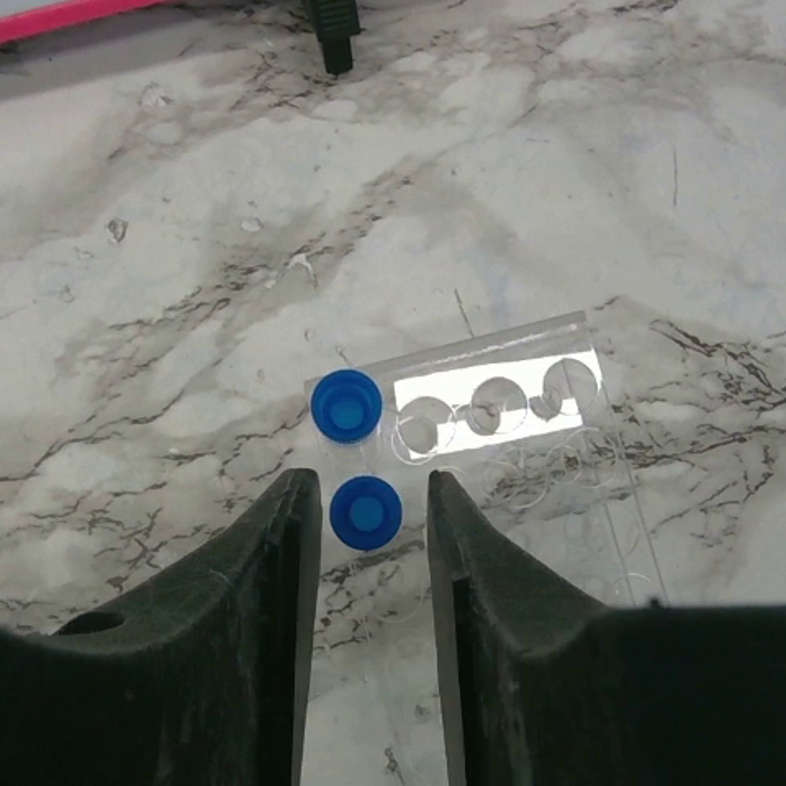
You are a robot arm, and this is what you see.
Prompt: from the fingertips, is the blue cap seen at (365, 506) under 2 inches away
Response: yes

